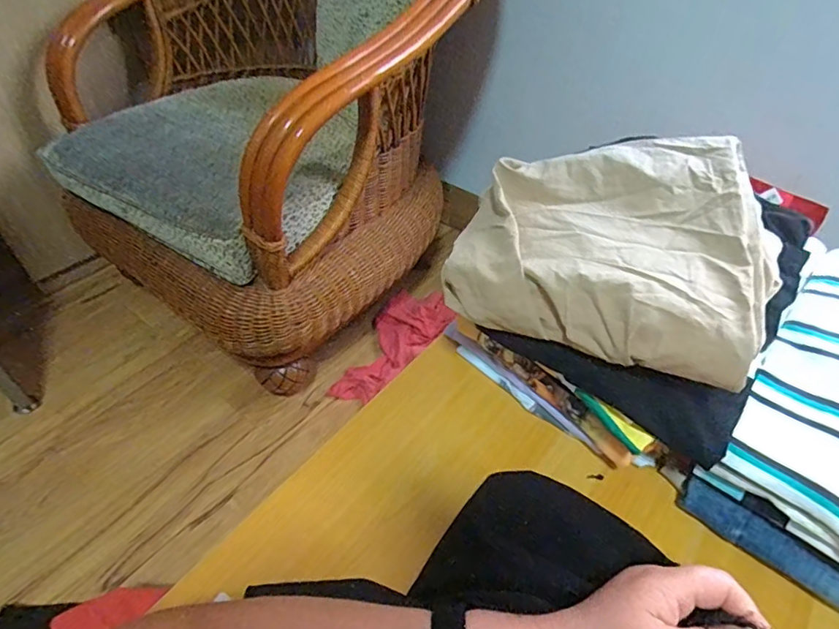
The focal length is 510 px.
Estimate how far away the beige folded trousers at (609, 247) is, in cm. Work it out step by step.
Opposite edges: (440, 275), (780, 277)
Actual span ≈ 28.1 cm
Apparent span = √((780 - 440)² + (277 - 275)²) = 340 px
Distance from the camera = focal length · actual span / apparent span = 510 · 28.1 / 340 = 42.1 cm
